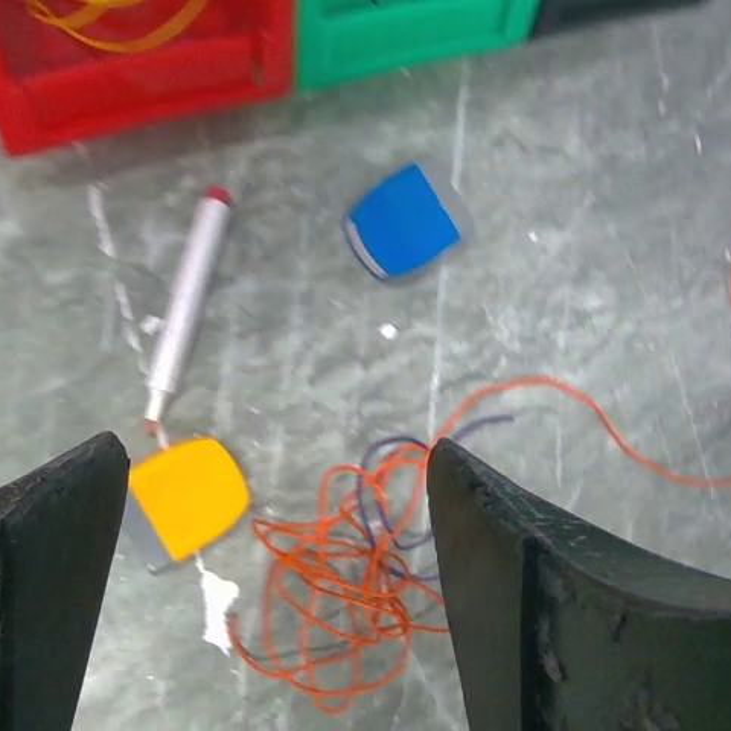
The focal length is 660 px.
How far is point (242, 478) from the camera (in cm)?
30.0
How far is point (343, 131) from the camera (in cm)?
31.7
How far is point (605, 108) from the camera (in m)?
0.361
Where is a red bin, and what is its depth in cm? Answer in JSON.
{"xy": [67, 92], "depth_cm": 24.1}
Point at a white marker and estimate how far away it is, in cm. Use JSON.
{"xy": [175, 343], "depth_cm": 28.4}
